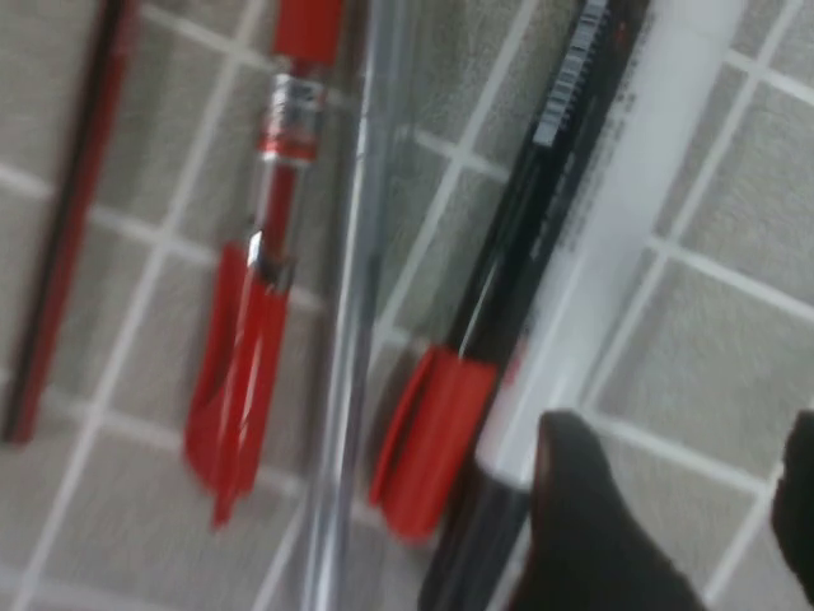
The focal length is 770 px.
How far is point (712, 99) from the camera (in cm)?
15.3
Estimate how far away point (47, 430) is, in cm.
16.1
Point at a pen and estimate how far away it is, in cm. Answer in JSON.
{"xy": [654, 117], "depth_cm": 13.9}
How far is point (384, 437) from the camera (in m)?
0.166
